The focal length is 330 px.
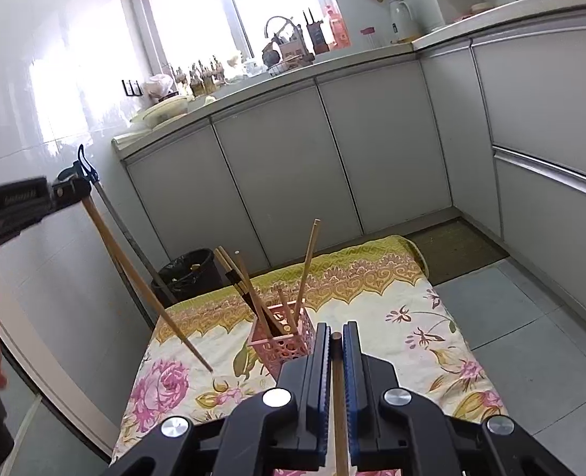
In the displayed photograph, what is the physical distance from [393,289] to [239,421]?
52.7cm

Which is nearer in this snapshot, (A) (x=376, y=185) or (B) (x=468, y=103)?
(B) (x=468, y=103)

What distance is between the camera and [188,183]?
121.7 cm

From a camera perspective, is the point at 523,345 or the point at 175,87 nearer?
the point at 523,345

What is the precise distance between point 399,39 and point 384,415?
1751 mm

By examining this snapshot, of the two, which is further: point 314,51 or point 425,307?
point 314,51

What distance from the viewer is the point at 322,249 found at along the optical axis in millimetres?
1336

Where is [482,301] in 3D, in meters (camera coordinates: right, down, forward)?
(0.559, 0.186, 0.843)

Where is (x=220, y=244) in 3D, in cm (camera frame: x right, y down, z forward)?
(-29.6, 2.4, 131.4)

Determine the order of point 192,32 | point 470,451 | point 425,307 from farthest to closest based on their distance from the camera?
point 192,32 → point 425,307 → point 470,451

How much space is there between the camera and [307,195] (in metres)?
1.244

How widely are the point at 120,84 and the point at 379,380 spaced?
164.4cm

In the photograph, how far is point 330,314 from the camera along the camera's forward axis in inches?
22.36

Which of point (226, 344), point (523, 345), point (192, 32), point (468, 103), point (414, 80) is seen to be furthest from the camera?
point (192, 32)

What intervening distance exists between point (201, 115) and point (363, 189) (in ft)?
2.210

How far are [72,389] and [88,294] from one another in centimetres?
35.8

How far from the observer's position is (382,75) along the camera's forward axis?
106.8 centimetres

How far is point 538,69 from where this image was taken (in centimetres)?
46.9

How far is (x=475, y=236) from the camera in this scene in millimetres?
1147

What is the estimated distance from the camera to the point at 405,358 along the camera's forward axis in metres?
0.413

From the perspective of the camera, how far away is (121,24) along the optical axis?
135.2 centimetres

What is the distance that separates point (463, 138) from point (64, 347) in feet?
4.340

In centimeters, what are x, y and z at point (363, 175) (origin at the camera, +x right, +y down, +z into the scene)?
(26.3, -24.0, 121.8)
